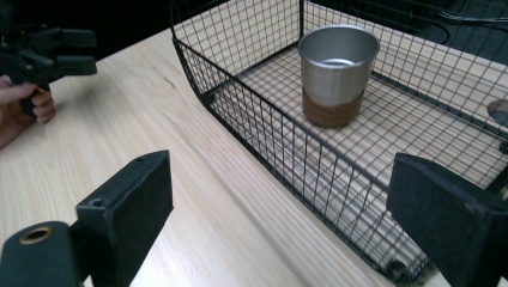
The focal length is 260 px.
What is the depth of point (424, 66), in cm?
35.6
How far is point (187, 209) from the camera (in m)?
0.27
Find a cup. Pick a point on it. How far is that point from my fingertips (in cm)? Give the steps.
Where the fingertips would meet: at (274, 158), depth: about 11.2 cm
Cup: at (339, 47), depth: about 29.9 cm
Forward = object depth - fingertip depth = 29.9 - 11.2 = 18.7 cm
Right of the fingertips: about 9.0 cm
Down from the fingertips: about -11.7 cm
Total distance = sqrt(forward^2 + right^2 + down^2) = sqrt(18.7^2 + 9.0^2 + (-11.7)^2) = 23.8 cm
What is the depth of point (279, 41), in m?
0.46
